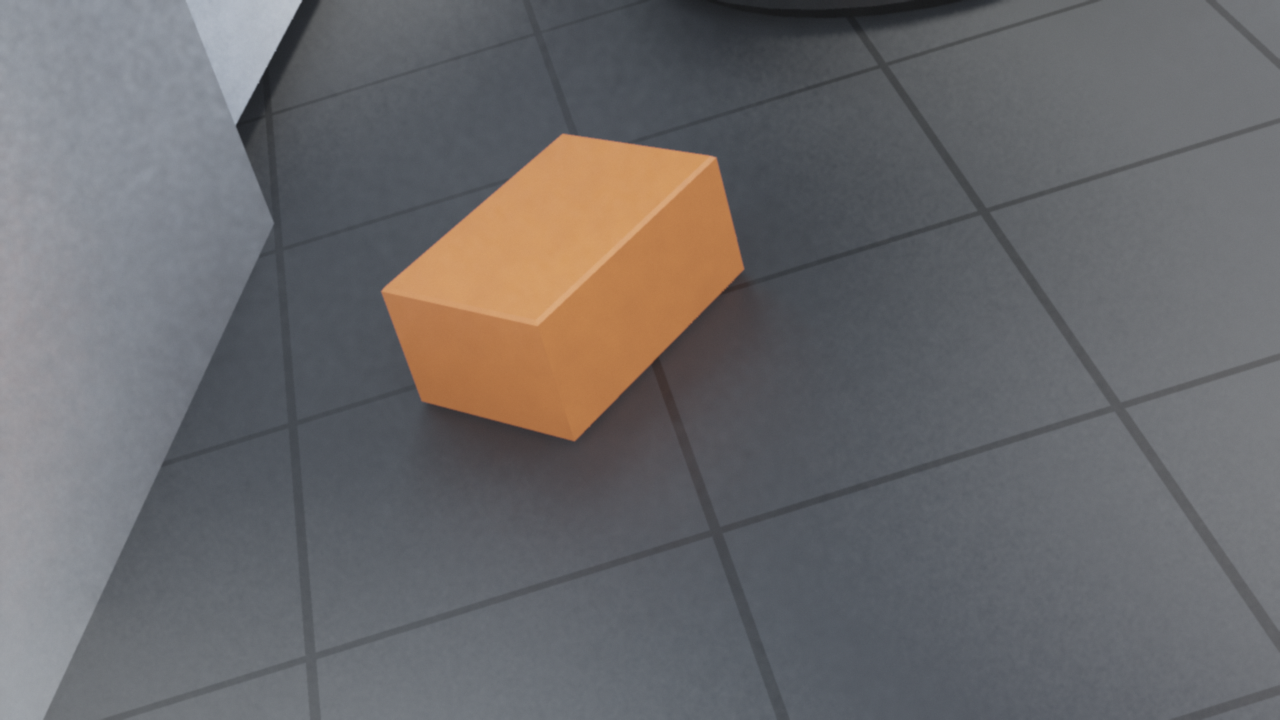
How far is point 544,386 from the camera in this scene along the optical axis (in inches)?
11.97

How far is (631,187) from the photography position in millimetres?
321

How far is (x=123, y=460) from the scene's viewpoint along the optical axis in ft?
1.043

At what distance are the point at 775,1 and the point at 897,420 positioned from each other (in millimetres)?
132

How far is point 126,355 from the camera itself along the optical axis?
0.323 metres

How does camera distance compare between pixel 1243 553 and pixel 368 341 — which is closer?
pixel 1243 553

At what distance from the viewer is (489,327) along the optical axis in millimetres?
303

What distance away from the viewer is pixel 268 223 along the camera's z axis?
385 millimetres

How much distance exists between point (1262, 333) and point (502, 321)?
0.353 feet

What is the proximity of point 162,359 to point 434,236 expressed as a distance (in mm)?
57

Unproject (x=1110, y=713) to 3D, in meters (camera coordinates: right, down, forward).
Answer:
(0.054, 0.041, 0.240)

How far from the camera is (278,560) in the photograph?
0.302 metres

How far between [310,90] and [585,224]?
0.446 feet

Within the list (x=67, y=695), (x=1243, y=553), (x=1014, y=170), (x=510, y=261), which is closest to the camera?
(x=1243, y=553)

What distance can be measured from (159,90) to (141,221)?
26 mm

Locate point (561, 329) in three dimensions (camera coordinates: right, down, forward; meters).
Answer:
(-0.011, -0.004, 0.301)

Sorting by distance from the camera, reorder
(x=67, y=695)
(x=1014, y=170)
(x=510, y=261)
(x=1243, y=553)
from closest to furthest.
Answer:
(x=1243, y=553) → (x=67, y=695) → (x=510, y=261) → (x=1014, y=170)

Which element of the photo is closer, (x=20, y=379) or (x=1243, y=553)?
(x=1243, y=553)

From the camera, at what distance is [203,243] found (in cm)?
35.6

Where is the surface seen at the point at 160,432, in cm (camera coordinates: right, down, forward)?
(-7.6, 1.2, 33.1)

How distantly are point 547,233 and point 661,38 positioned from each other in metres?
0.108

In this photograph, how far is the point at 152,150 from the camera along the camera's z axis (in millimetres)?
342
